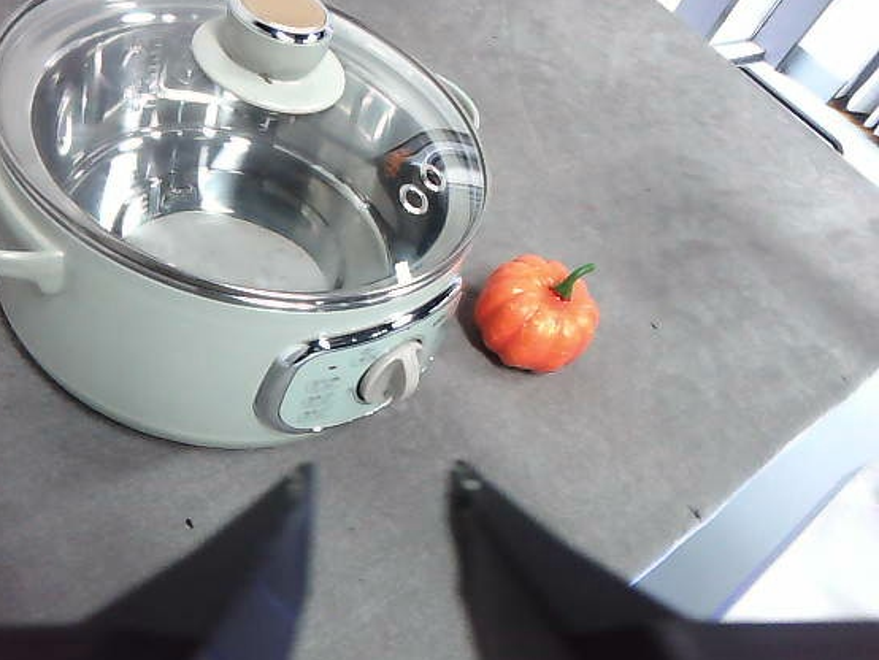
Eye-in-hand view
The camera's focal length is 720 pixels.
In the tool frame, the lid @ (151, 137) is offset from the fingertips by 13.7 centimeters left, 3.5 centimeters up and 32.7 centimeters forward.
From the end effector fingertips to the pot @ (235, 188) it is 38.3 centimeters.
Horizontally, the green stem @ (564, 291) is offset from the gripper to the right.
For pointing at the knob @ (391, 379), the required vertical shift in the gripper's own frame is down.
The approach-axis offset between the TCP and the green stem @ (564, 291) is 34.6 centimeters.
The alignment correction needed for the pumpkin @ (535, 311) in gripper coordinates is 10.0 centimeters right and 7.6 centimeters down.
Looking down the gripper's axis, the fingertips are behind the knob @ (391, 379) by 20.7 centimeters.
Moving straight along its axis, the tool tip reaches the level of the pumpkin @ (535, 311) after 33.5 centimeters.
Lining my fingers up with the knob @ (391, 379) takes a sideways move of 0.4 centimeters right.
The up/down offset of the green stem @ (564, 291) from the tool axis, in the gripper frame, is 6.6 centimeters down.
